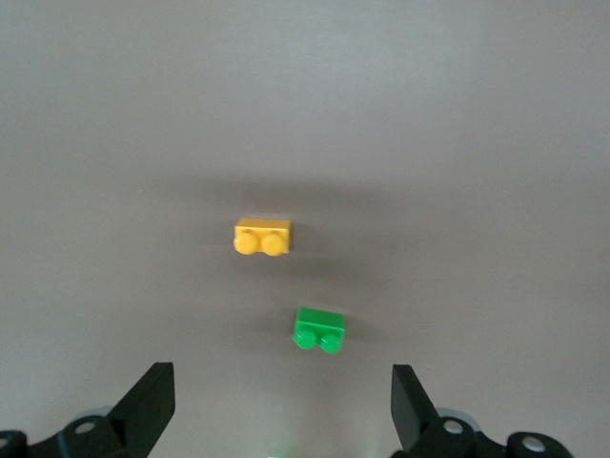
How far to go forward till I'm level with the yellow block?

28.4 centimetres along the approach axis.

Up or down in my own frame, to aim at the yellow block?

Head up to aim at the yellow block.

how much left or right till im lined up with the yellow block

My estimate is 5.0 centimetres left.

